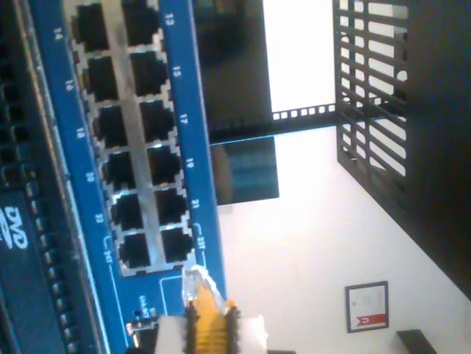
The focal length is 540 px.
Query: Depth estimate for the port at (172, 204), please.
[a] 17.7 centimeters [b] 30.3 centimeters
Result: a
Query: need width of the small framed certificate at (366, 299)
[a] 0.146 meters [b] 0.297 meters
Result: b
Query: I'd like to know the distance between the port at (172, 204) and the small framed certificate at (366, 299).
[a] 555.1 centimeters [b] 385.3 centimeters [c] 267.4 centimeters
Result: b
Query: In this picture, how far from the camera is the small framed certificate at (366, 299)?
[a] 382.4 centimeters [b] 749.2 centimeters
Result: a
